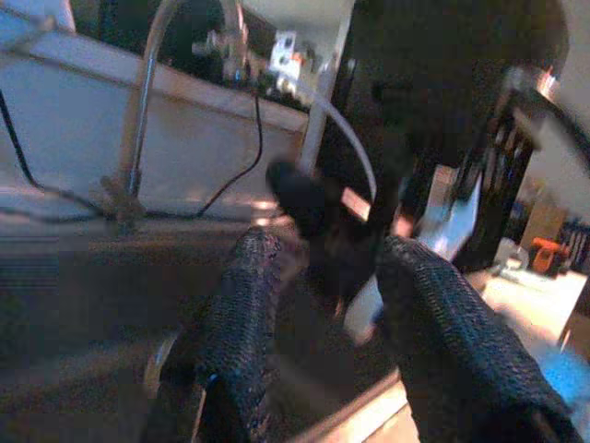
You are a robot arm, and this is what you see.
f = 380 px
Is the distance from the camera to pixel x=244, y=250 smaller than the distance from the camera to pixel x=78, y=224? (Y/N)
Y.
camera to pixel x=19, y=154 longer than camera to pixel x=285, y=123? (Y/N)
N.
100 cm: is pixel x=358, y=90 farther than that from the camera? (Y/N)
N.
